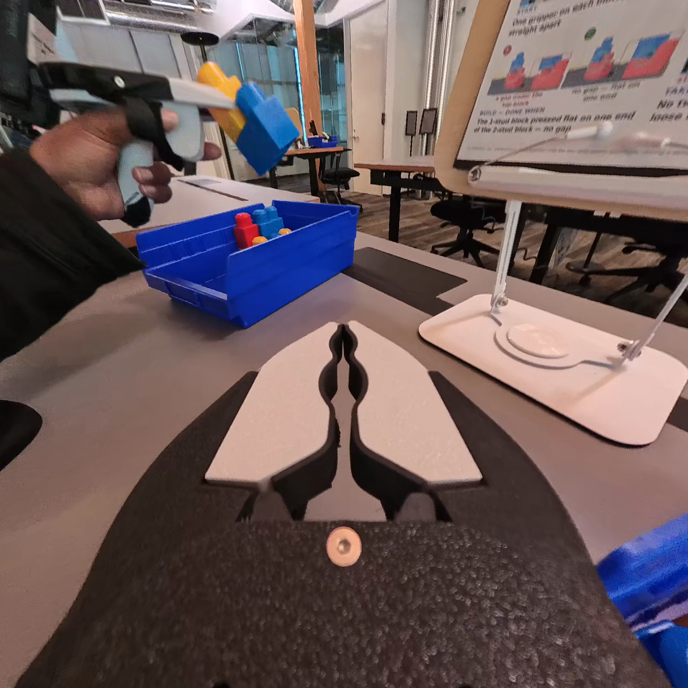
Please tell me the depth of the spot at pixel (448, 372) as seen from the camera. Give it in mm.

300mm

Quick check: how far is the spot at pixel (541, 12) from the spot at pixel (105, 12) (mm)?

7335mm

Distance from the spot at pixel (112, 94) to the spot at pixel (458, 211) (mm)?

2227mm

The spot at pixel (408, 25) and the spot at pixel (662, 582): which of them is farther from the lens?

the spot at pixel (408, 25)

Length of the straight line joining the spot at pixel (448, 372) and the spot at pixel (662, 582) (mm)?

204mm

